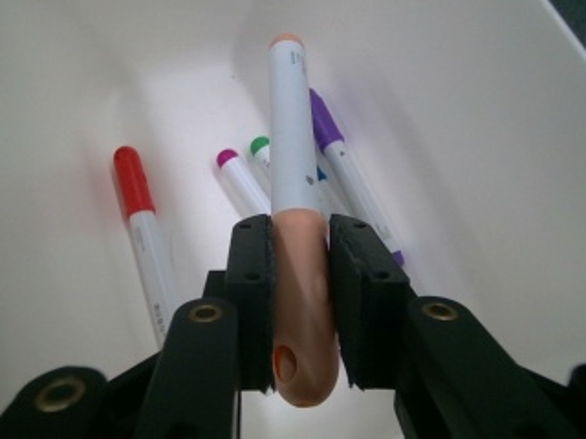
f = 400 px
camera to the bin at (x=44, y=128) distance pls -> about 16.1 cm
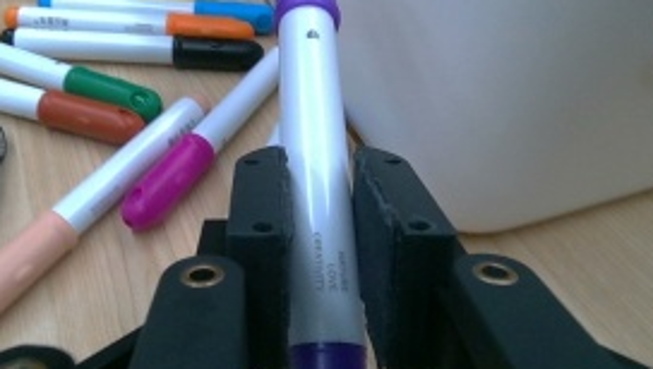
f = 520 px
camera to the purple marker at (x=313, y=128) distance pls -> about 10.6 cm
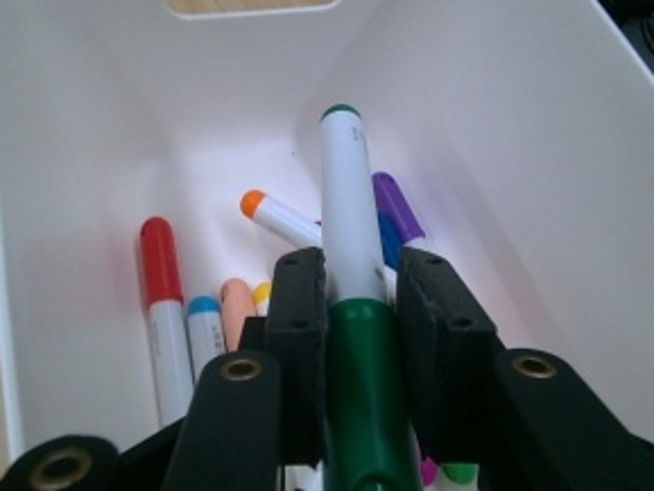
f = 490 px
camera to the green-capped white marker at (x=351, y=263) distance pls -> about 10.4 cm
